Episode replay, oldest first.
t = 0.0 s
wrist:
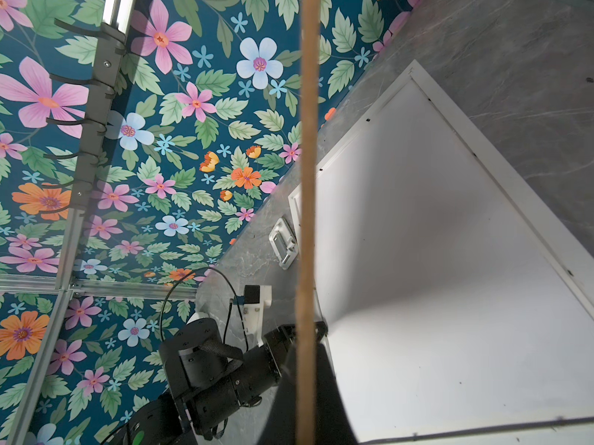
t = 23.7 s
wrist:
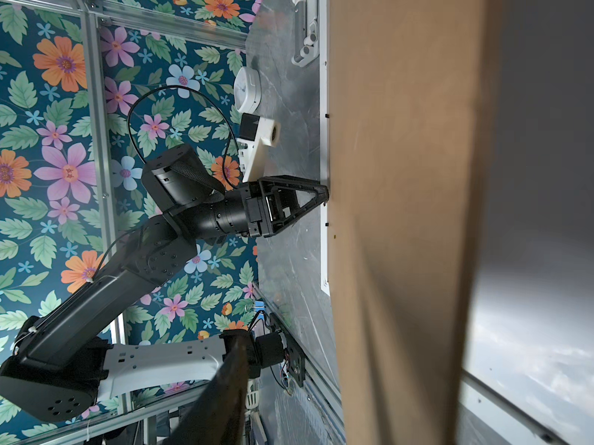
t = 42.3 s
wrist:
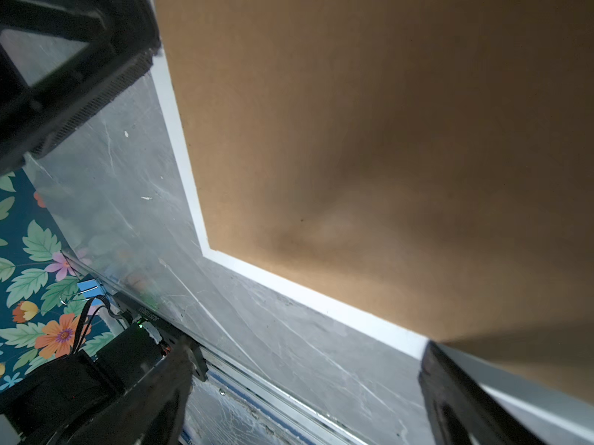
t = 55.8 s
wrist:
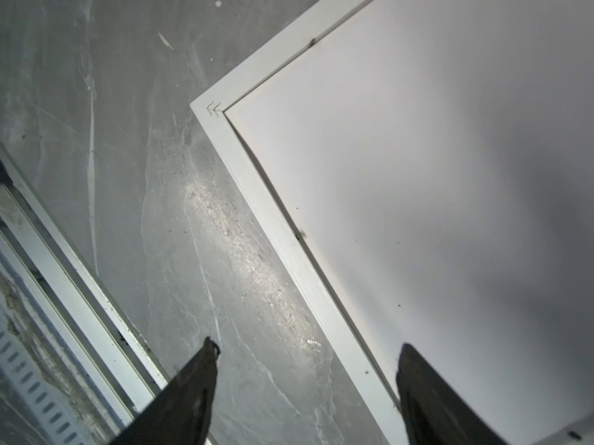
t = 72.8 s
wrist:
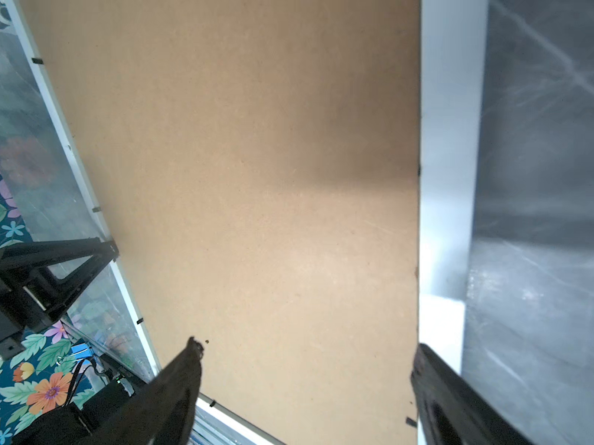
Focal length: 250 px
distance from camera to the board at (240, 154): 142 mm.
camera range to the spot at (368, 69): 98 mm.
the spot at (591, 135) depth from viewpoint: 85 mm.
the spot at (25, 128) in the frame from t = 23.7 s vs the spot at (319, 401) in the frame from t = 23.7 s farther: The spot at (25, 128) in the frame from t = 23.7 s.
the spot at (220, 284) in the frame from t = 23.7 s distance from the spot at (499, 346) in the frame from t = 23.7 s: 801 mm.
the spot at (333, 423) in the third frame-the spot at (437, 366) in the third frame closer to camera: The spot at (437, 366) in the third frame.
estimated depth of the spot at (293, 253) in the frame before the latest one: 189 mm.
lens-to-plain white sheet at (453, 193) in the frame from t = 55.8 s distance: 176 mm.
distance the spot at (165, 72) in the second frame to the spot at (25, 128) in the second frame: 358 mm.
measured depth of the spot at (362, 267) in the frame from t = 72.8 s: 131 mm.
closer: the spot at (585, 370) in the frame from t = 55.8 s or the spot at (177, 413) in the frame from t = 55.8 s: The spot at (177, 413) in the frame from t = 55.8 s.
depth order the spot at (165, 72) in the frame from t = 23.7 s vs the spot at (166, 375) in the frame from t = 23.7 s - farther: The spot at (165, 72) in the frame from t = 23.7 s.
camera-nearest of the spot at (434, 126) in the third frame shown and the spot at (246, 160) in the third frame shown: The spot at (434, 126) in the third frame shown.
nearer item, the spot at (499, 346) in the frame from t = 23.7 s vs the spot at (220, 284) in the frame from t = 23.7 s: The spot at (499, 346) in the frame from t = 23.7 s.
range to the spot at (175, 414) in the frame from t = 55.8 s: 67 mm.
